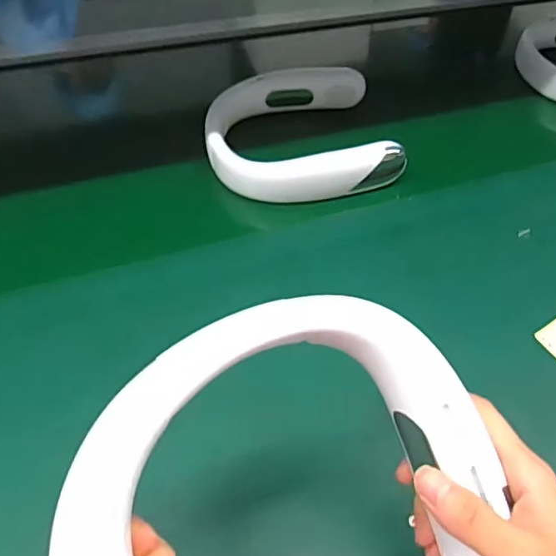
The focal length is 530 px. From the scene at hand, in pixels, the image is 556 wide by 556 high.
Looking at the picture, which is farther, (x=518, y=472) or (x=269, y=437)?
(x=269, y=437)

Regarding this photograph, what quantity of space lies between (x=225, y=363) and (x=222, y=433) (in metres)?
0.186

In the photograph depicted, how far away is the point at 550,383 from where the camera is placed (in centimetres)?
41.8

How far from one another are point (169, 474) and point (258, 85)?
439mm

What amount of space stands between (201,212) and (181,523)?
29.7 centimetres

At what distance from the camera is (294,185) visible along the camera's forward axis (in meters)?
0.553

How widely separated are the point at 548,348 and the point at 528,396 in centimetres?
4.5

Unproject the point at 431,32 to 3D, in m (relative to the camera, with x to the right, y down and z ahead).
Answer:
(0.554, -0.888, 1.802)

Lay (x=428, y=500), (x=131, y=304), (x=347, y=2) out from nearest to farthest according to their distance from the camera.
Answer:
(x=428, y=500), (x=131, y=304), (x=347, y=2)

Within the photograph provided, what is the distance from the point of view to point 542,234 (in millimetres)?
505

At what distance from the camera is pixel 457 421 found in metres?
0.241

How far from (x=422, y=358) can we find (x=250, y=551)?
19.7 centimetres

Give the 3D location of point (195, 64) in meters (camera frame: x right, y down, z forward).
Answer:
(-0.318, -0.833, 2.036)

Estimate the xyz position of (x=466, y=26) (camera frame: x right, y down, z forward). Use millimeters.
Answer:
(638, -852, 1678)

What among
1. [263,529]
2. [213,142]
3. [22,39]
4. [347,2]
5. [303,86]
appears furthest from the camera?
[347,2]

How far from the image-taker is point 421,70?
6.160 ft

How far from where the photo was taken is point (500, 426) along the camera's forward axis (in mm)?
258

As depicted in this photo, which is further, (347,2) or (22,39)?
(347,2)

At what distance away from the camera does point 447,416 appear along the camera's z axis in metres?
0.240

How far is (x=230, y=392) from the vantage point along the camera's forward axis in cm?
38.9

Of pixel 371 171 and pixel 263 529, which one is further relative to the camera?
pixel 371 171

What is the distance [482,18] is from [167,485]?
1755mm

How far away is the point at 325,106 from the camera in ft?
2.127
